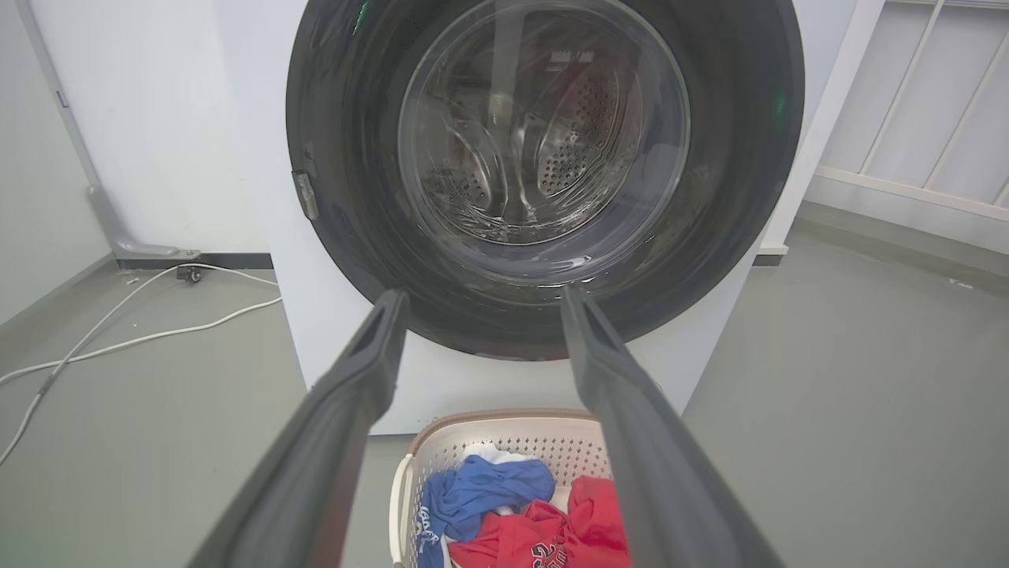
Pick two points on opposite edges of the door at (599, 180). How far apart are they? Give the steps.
True span: about 48.9 cm
Endpoints: (293, 180), (786, 180)
Span in pixels = 786 - 293 = 493 px
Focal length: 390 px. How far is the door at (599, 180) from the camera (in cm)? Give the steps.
Depth = focal length * true span / span in pixels = 390 * 48.9 / 493 = 38.7 cm
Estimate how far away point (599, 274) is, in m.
0.469
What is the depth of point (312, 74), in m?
0.326
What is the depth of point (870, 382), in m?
0.830
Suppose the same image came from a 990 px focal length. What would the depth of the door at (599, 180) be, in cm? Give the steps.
Depth = focal length * true span / span in pixels = 990 * 48.9 / 493 = 98.2 cm
